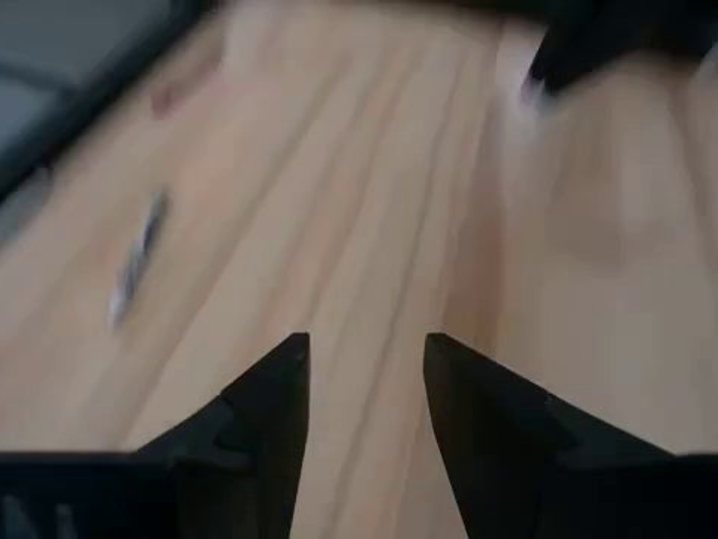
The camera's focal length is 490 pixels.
lens-to-pixel (111, 219) distance (mm):
263
lens-to-pixel (332, 38) distance (mm):
398
lens-to-pixel (709, 402) distance (mm):
227
lens-to-pixel (453, 207) distance (mm):
290
lens-to-pixel (385, 319) distance (mm):
240
lens-to-pixel (633, 412) distance (mm):
221
range to pixel (162, 89) (mm):
339
distance pixel (385, 319) to pixel (453, 207) (mm):
90
